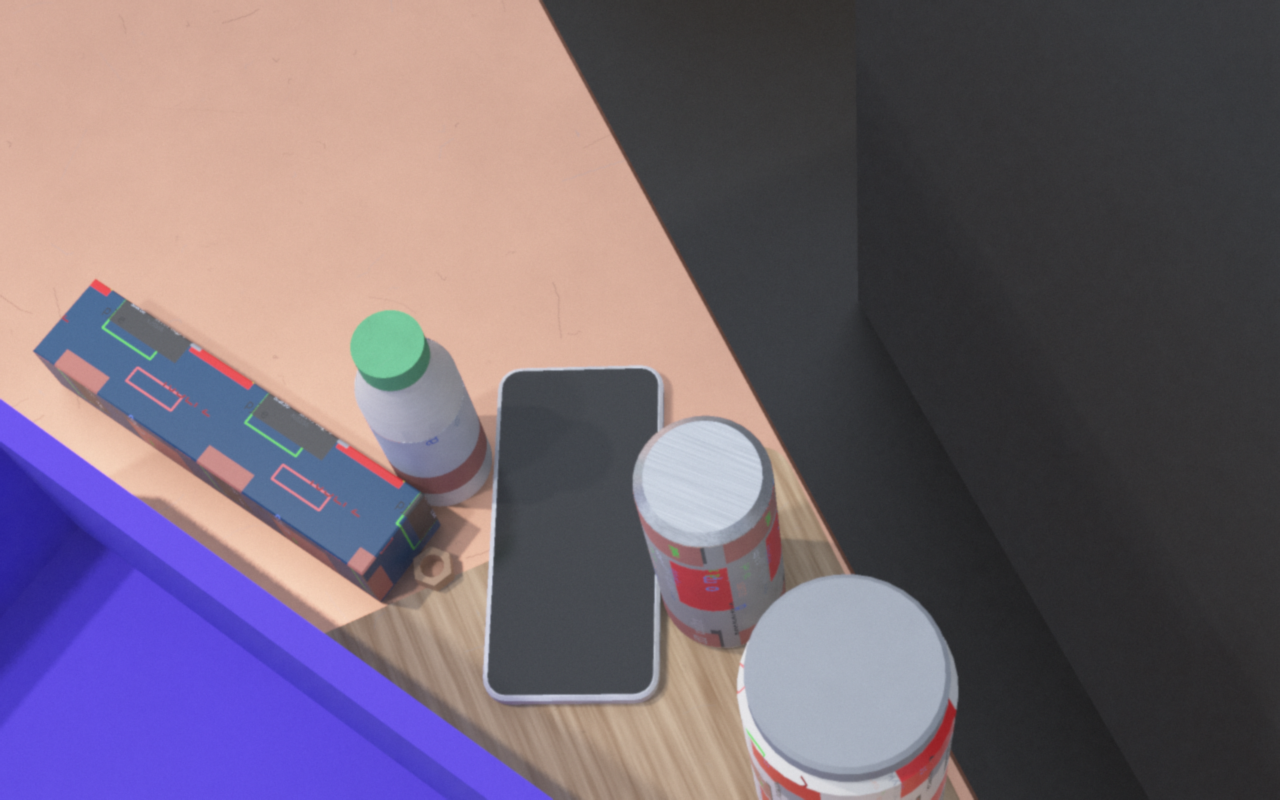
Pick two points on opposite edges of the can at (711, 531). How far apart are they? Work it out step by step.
Real span ~ 5.0 cm
Edge pixels: (648, 546), (778, 517)
Apparent span = sqrt((778 - 648)**2 + (546 - 517)**2) = 133 px
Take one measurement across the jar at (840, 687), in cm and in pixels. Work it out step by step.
Real span ~ 7.5 cm
Edge pixels: (738, 687), (957, 687)
Apparent span = 957 - 738 = 219 px
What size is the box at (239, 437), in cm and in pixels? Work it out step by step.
Real span ~ 19.8 cm
Edge pixels: (62, 316), (414, 556)
Apparent span = sqrt((414 - 62)**2 + (556 - 316)**2) = 426 px
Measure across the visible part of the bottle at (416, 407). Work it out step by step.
Real span ~ 4.2 cm
Edge pixels: (373, 431), (463, 382)
Apparent span = sqrt((463 - 373)**2 + (431 - 382)**2) = 102 px
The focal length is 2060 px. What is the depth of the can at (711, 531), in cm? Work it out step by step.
Depth = focal length * real span / apparent span = 2060 * 5.0 / 133 = 77.4 cm
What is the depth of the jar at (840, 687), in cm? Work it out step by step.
Depth = focal length * real span / apparent span = 2060 * 7.5 / 219 = 70.5 cm
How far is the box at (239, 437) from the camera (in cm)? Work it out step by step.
Depth = focal length * real span / apparent span = 2060 * 19.8 / 426 = 95.7 cm
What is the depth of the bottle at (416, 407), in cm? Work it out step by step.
Depth = focal length * real span / apparent span = 2060 * 4.2 / 102 = 84.8 cm
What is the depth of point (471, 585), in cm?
90.4
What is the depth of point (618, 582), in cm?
88.9
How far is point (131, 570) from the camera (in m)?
0.920
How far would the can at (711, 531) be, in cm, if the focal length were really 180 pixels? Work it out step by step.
Depth = focal length * real span / apparent span = 180 * 5.0 / 133 = 6.8 cm
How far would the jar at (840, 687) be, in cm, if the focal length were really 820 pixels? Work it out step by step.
Depth = focal length * real span / apparent span = 820 * 7.5 / 219 = 28.1 cm
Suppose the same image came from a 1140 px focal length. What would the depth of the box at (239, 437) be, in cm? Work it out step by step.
Depth = focal length * real span / apparent span = 1140 * 19.8 / 426 = 53.0 cm
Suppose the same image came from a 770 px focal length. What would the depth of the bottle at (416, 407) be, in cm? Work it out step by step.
Depth = focal length * real span / apparent span = 770 * 4.2 / 102 = 31.7 cm
